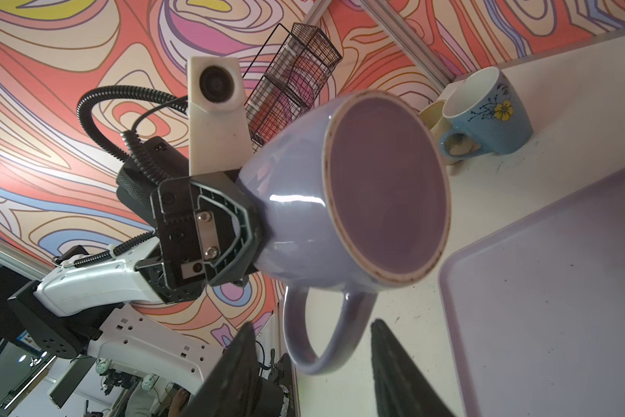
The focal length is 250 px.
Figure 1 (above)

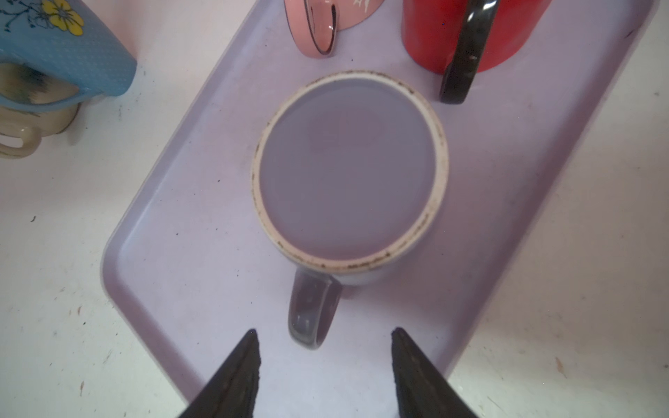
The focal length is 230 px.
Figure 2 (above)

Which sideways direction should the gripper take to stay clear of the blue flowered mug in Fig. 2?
Right.
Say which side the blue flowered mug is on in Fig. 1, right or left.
Right.
